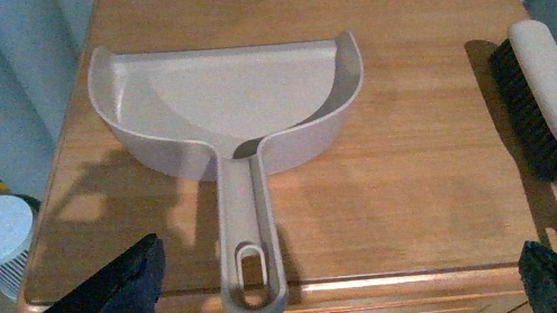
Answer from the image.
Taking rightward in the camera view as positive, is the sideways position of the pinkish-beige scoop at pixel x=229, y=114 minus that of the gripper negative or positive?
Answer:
negative
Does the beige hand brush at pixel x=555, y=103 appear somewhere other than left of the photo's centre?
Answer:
yes
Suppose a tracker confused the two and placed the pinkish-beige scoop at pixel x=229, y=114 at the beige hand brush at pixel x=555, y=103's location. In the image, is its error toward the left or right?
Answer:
right
